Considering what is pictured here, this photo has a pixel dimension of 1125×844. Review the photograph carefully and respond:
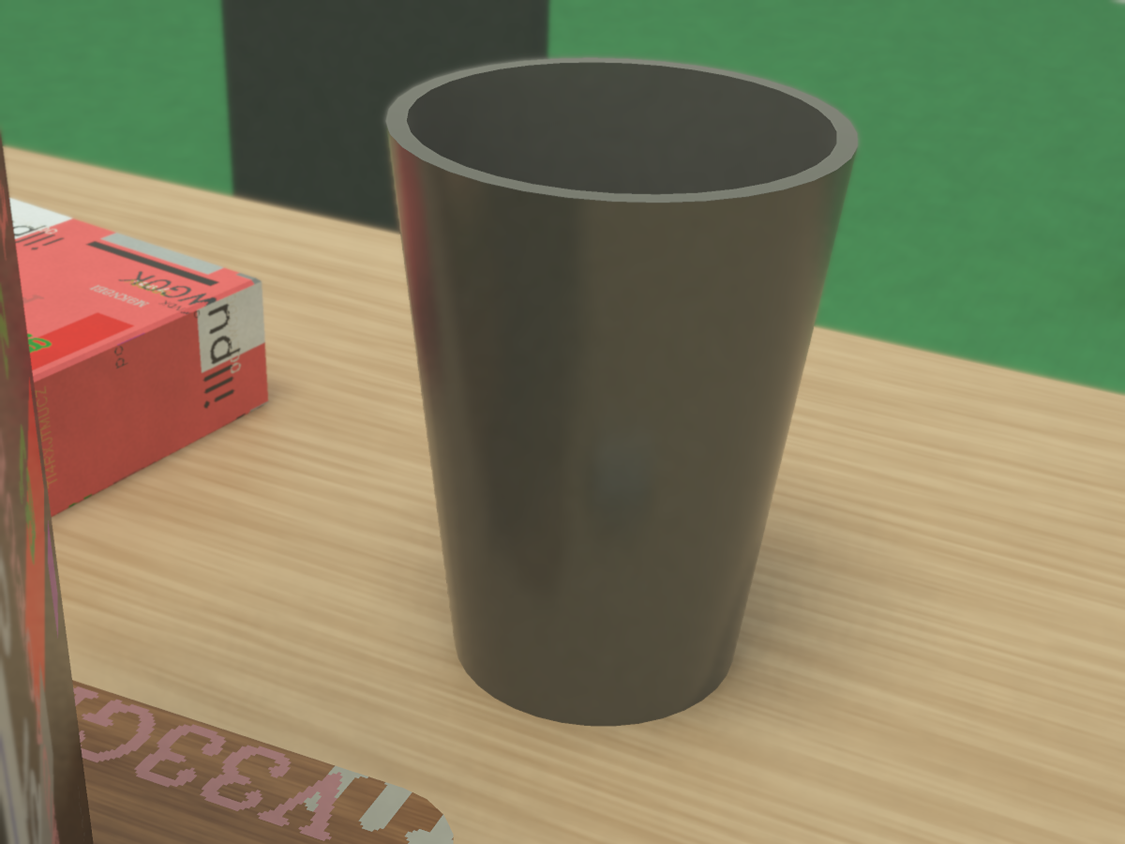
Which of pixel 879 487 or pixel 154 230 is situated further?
pixel 154 230

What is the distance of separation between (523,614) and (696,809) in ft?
0.126

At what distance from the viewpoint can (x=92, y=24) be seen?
3717 millimetres

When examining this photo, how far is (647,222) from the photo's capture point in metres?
0.207

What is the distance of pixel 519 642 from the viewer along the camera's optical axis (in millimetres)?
251

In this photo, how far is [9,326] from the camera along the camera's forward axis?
16.2cm

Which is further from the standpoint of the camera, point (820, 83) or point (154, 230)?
point (820, 83)

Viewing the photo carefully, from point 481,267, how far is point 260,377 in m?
0.137

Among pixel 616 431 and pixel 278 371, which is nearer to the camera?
pixel 616 431

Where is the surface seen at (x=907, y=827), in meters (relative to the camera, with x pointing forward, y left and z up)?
(0.238, -0.050, -0.059)

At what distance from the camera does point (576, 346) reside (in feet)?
0.715

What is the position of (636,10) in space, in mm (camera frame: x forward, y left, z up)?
(4013, -181, 1011)

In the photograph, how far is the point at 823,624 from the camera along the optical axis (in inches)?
11.17

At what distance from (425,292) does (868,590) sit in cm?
10.9

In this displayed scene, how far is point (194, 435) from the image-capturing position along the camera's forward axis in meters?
0.332

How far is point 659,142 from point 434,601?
8.8 cm

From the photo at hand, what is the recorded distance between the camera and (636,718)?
25.7 cm
